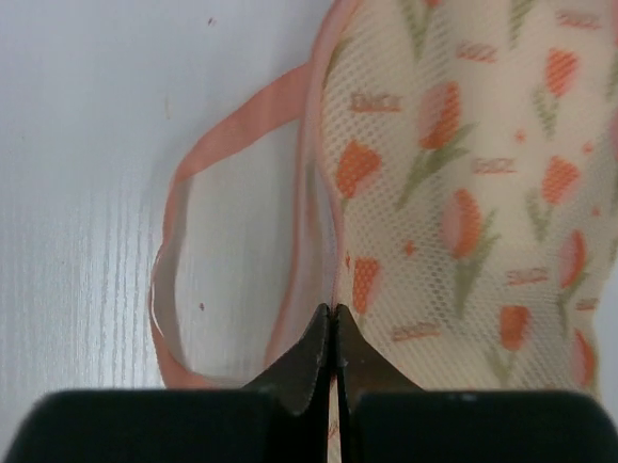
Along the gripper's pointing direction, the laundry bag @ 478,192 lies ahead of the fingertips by 7.7 cm.
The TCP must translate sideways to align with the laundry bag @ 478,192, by 7.2 cm to the right.
